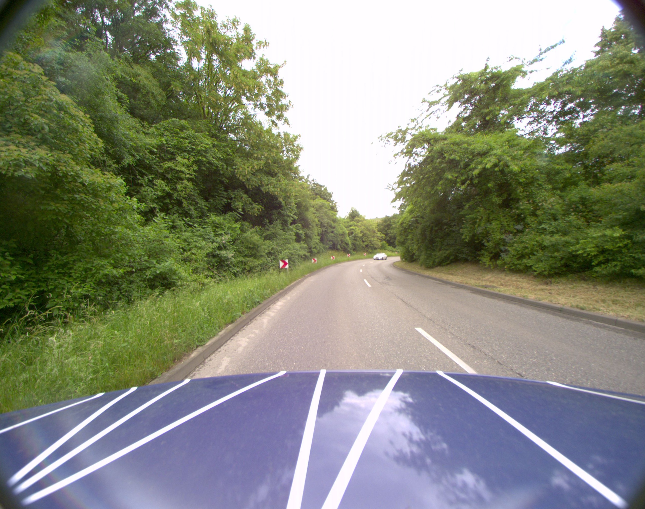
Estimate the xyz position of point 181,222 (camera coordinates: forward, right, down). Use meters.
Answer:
(8.73, -5.49, -1.34)

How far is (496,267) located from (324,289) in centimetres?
865

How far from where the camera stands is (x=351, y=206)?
62.7m

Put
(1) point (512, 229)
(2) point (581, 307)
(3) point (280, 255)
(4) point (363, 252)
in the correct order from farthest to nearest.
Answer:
(4) point (363, 252), (3) point (280, 255), (1) point (512, 229), (2) point (581, 307)

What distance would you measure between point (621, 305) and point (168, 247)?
11760mm

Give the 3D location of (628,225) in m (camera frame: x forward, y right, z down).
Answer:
(5.81, 7.82, -0.80)

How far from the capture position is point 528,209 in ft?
29.7

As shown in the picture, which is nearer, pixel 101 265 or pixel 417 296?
pixel 101 265

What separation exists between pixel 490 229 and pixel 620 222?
4.06m

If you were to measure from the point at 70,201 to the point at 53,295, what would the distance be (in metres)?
1.51

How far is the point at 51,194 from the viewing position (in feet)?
10.1

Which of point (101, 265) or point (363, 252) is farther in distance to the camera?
point (363, 252)

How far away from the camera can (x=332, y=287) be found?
11368 millimetres

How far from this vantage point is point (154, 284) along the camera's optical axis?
20.9 feet

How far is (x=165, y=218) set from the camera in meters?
9.52

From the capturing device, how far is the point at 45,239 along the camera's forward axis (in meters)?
3.63

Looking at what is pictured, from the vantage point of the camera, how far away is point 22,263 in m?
3.71

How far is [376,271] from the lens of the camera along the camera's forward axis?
20438 mm

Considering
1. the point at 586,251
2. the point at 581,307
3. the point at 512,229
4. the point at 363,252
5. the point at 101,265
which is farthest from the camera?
the point at 363,252

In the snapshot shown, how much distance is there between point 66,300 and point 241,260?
765cm

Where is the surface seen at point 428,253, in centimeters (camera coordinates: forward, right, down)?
(1802, 831, -30)

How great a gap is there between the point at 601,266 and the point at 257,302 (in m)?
10.3

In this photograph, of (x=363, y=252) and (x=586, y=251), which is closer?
(x=586, y=251)
